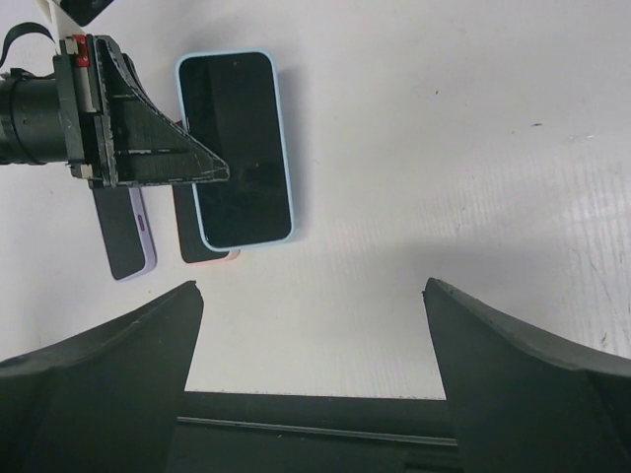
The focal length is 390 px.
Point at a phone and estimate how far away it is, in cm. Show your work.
Position in the image: (229, 89)
Edges: (223, 52), (251, 246)
Span in pixels = sqrt((251 - 223)^2 + (246 - 52)^2) = 196 px
Actual span ≈ 16.0 cm
Distance = focal length * actual span / span in pixels = 390 * 16.0 / 196 = 31.8 cm
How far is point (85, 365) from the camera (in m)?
0.07
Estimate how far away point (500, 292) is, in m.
0.26
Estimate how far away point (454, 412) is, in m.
0.12
